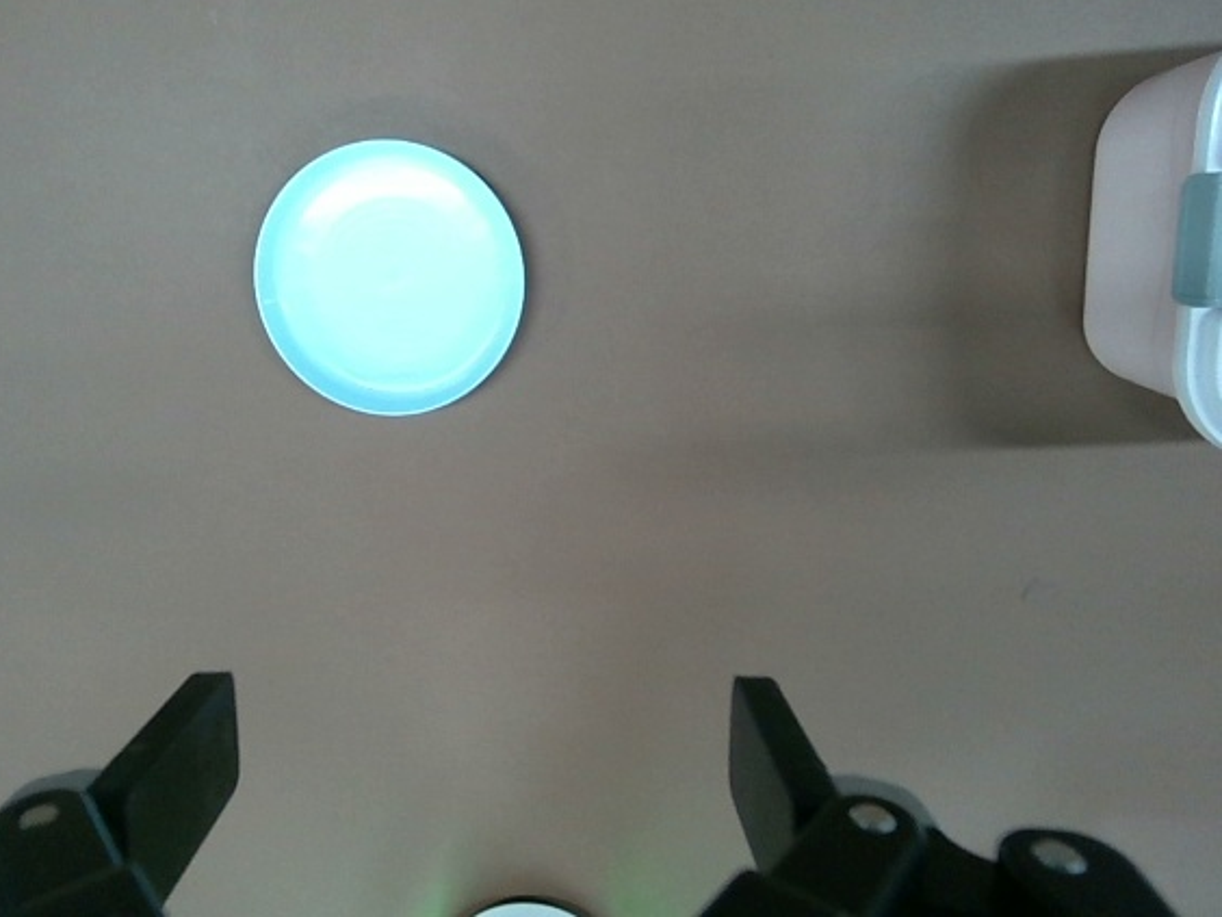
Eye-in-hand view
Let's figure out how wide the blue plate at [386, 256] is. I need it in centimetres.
Approximately 18.3 cm.
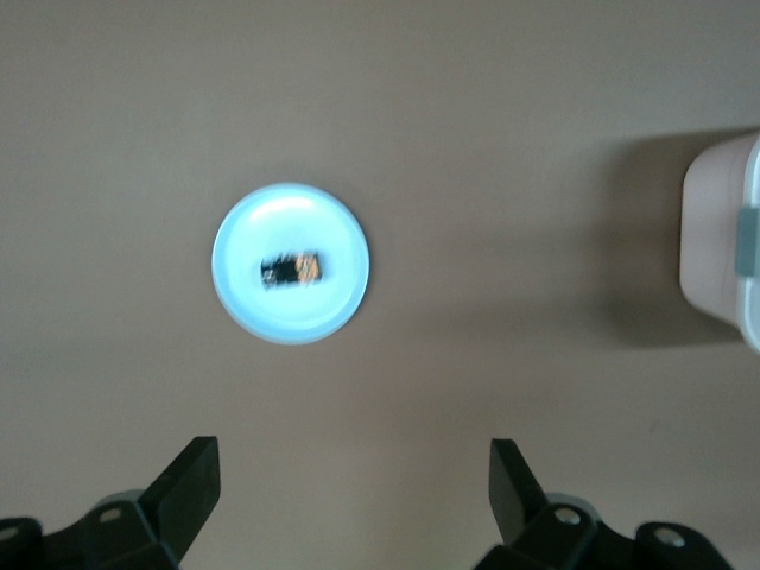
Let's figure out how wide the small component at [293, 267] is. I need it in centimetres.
Approximately 3.4 cm.
